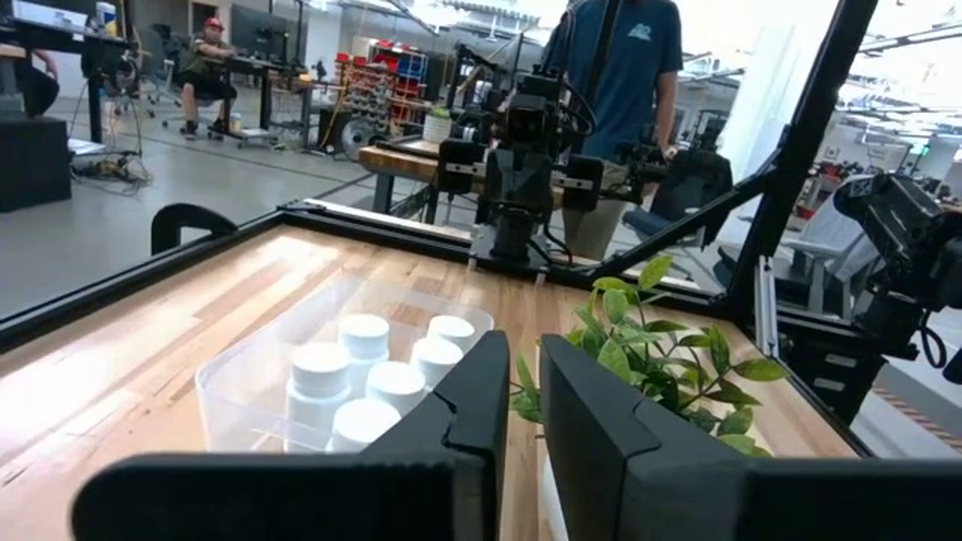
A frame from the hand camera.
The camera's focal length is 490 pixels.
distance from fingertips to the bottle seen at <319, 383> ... 0.226 m
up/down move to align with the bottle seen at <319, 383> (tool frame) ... 0.110 m down
